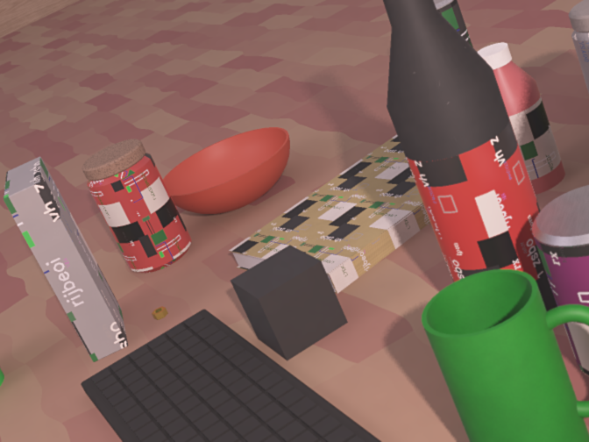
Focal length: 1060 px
Length of the straight line joining the bowl near <227, 167> and the box near <65, 258> (mm)? Answer: 376 millimeters
What is the depth value of the spot at <377, 39> (mm)? Answer: 1651 millimeters
Is the distance from the camera to the bowl near <227, 167> smaller than the distance from the camera to the box near <65, 258>? (yes/no) Answer: No
Any idea how far the spot at <287, 402> is from the jar near <137, 206> (mm)? Answer: 406 millimeters
The jar near <137, 206> — depth (mm)? Answer: 1111 millimeters
Is it the spot at <172, 332> or the spot at <287, 402> that's farther from the camera? Answer: The spot at <172, 332>
The spot at <152, 384> and the cube near <289, 302>: distance (mm)? Answer: 139 millimeters
